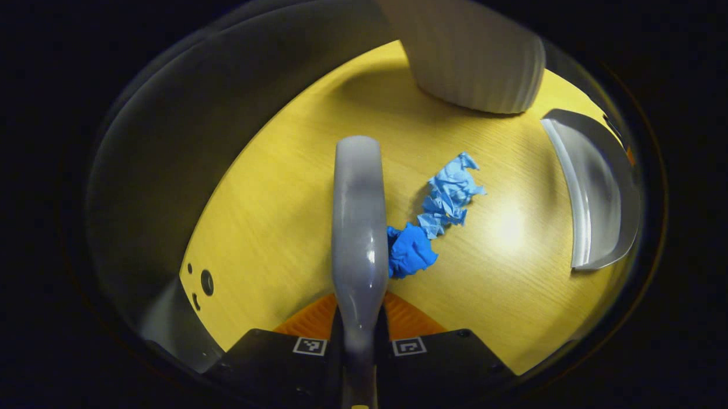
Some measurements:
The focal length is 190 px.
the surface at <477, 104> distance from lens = 15 cm
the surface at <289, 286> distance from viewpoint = 16 cm
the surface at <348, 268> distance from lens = 10 cm
